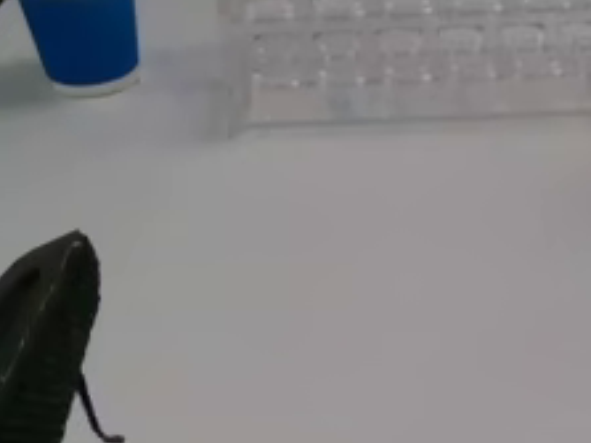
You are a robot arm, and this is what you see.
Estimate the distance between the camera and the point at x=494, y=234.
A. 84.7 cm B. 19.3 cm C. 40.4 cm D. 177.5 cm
C.
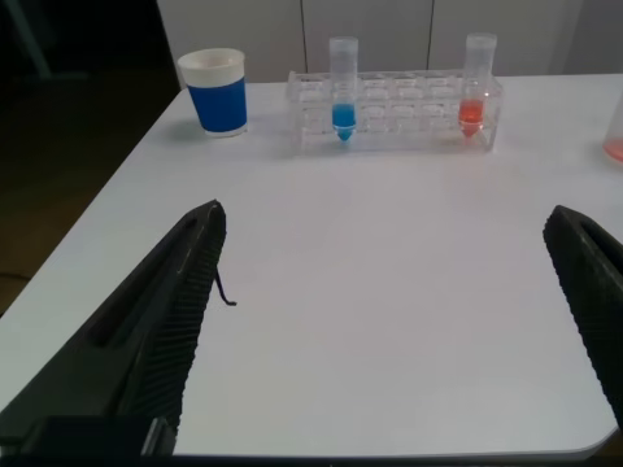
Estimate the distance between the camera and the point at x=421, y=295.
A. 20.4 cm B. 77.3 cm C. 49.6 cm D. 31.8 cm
D.
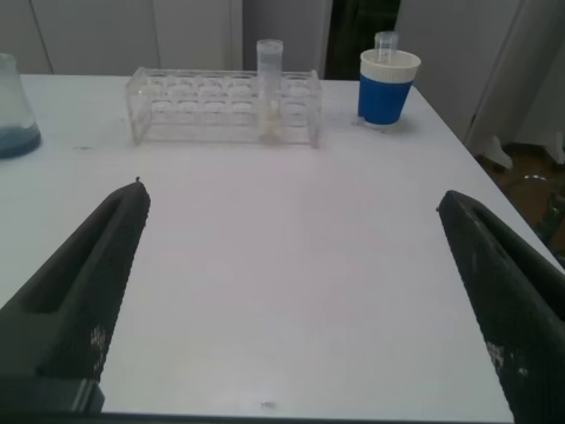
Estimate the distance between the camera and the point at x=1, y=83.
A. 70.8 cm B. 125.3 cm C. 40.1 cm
C.
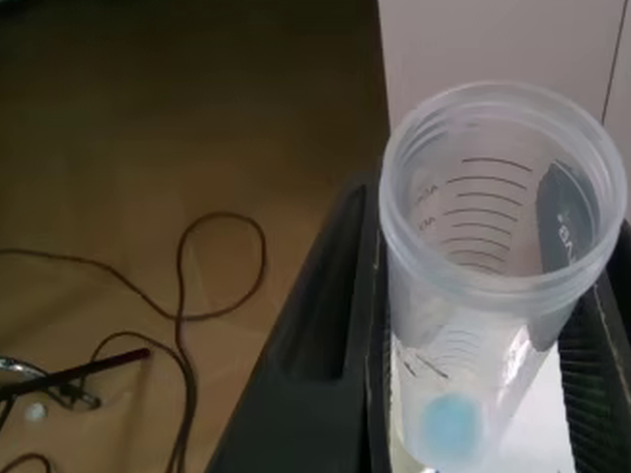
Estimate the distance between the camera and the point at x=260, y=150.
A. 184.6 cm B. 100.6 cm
A.
